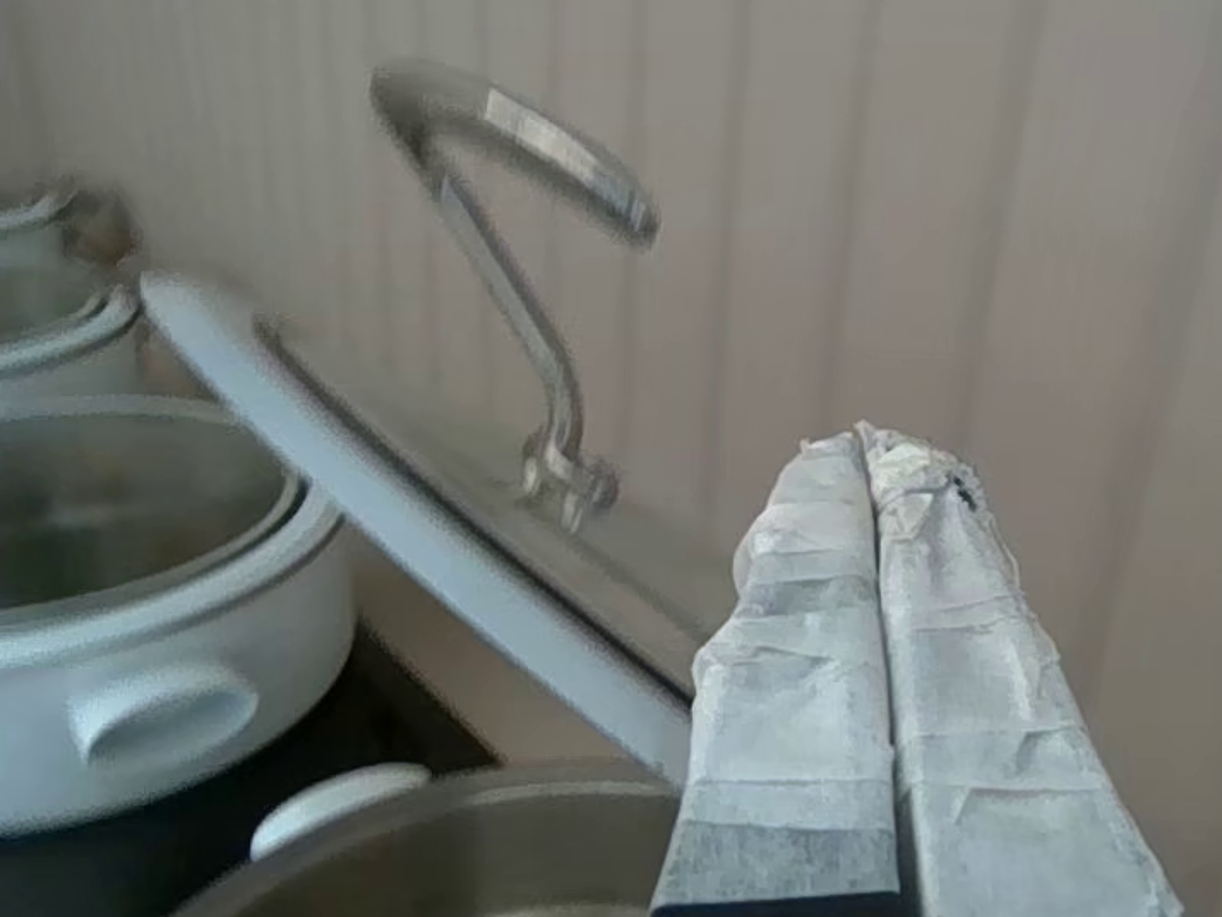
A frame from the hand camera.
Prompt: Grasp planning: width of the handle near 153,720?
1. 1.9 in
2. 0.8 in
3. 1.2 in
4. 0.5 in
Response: 1

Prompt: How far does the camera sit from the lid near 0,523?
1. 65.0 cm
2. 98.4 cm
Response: 1

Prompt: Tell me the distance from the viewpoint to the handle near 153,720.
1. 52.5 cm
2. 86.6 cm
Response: 1

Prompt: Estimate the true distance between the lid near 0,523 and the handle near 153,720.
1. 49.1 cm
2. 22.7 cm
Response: 2

